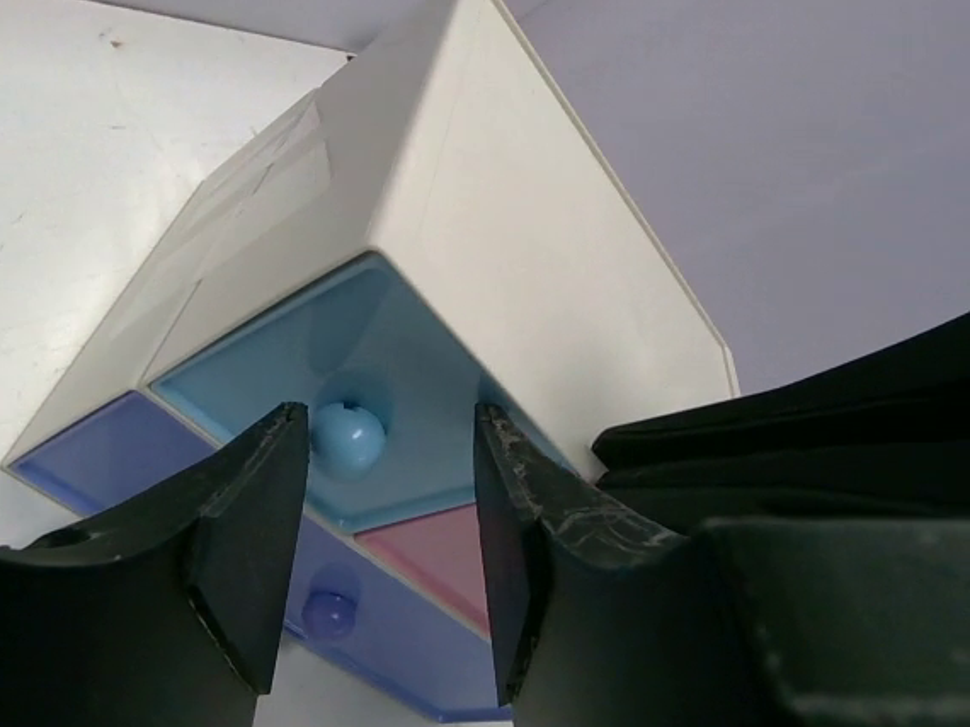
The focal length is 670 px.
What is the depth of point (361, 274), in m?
0.125
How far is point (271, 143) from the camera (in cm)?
25.2
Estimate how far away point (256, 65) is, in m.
0.390
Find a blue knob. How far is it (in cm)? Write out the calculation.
Position in the image: (348, 435)
Opposite edges: (312, 441), (385, 441)
Size in pixels = 385 - 312 = 73 px
True size ≈ 1.7 cm
Distance = focal length · true size / size in pixels = 670 · 1.7 / 73 = 15.6 cm
